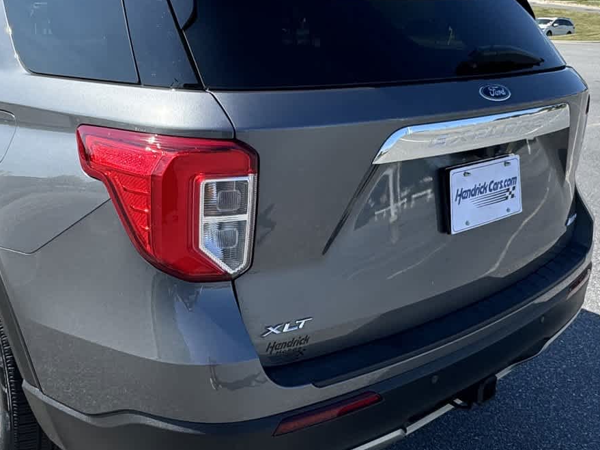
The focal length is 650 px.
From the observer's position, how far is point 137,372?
154cm

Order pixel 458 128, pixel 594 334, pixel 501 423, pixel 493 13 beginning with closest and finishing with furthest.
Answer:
pixel 458 128
pixel 493 13
pixel 501 423
pixel 594 334

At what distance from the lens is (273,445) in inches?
61.5

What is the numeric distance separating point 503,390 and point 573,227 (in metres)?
0.81

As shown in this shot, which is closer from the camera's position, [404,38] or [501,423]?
[404,38]

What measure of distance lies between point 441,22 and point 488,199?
22.0 inches

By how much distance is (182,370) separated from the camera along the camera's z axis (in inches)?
58.3

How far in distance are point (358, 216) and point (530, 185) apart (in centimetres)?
77

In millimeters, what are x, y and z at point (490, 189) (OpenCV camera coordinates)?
(546, -107, 1933)

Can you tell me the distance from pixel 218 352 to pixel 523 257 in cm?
118

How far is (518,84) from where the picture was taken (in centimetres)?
204

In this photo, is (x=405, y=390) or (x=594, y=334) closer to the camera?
(x=405, y=390)

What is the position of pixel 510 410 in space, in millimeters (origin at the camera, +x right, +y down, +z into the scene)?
(859, 751, 2845)

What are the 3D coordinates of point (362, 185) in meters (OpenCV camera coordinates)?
(0.15, -0.10, 1.60)

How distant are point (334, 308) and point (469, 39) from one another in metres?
0.99

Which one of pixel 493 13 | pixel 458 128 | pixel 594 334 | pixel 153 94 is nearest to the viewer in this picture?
pixel 153 94

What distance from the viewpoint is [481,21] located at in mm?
2157

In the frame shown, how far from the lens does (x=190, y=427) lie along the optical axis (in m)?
1.53

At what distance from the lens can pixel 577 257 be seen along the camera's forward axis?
2439 millimetres

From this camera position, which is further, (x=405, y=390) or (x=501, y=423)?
(x=501, y=423)

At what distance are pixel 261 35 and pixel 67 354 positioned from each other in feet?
3.12

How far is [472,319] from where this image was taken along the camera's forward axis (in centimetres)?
198

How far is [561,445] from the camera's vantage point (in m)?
2.65
